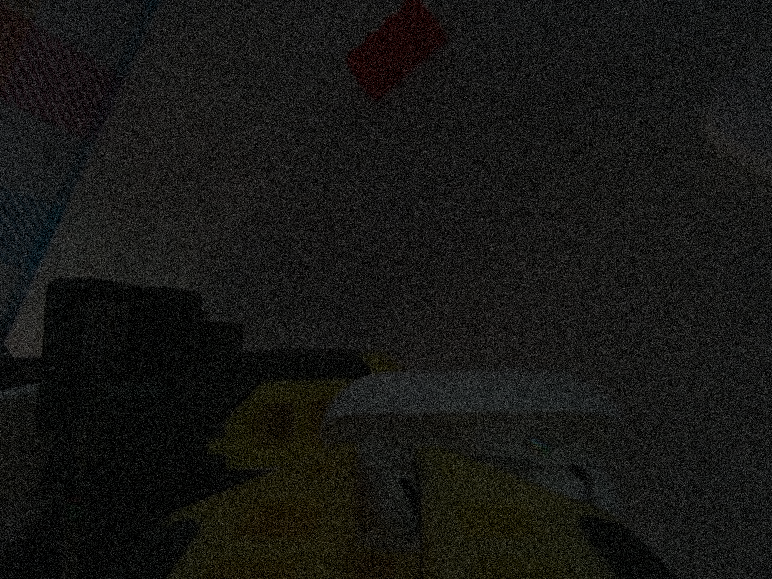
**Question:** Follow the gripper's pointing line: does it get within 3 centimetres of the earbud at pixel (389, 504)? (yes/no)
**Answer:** Yes

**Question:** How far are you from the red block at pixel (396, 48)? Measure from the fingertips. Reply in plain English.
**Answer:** Distance is 29.9 centimetres.

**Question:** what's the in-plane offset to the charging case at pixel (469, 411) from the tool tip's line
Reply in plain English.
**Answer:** The move is 1.5 centimetres right and 1.4 centimetres up.

